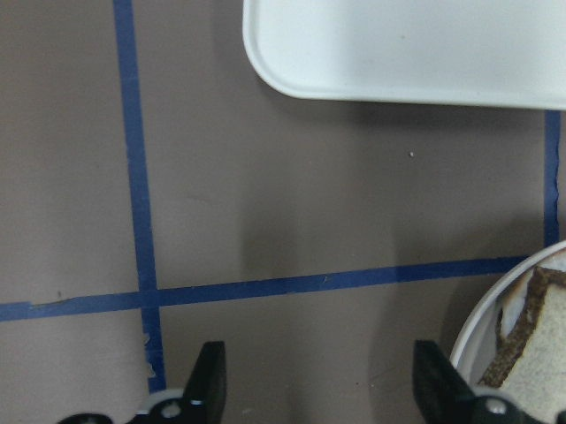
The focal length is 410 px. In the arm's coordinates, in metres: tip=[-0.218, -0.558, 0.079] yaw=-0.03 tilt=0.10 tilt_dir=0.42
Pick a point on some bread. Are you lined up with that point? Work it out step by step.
Bread: at (527, 368)
Where the gripper would land: (295, 303)
Offset right in the picture ≈ 0.116 m
Offset up in the picture ≈ -0.029 m
Picture right, in the arm's axes = (cos(yaw), sin(yaw)) = (cos(-0.03), sin(-0.03)) = (1.000, -0.030)
Picture up, in the arm's axes = (-sin(yaw), cos(yaw)) = (0.030, 1.000)
Move = offset right × picture right + offset up × picture up = 0.116 × (1.000, -0.030) + (-0.029) × (0.030, 1.000) = (0.115, -0.032) m
New position = tip + move = (-0.218, -0.558) + (0.115, -0.032) = (-0.103, -0.590) m
Length of the move = √(0.115² + (-0.032)²) = 0.119 m
Lined up (within 0.02 m)? 0.119 ≥ 0.02, so no
